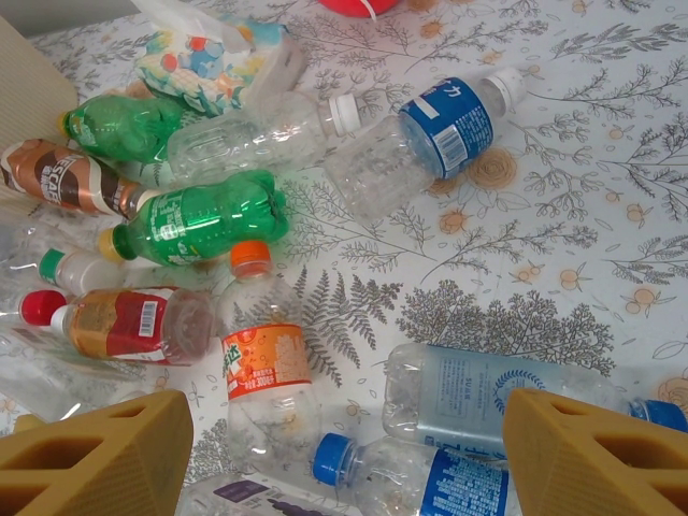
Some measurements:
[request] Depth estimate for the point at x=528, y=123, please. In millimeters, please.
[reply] I'd say 347 mm.
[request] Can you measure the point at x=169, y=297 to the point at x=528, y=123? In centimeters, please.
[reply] Just about 31.4 cm.
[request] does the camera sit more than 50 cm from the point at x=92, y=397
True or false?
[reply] False
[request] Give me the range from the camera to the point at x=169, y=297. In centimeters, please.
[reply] Its depth is about 30.5 cm.
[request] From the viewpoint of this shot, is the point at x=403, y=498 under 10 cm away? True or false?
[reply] False
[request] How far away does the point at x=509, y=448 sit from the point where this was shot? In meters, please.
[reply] 0.093 m or so.
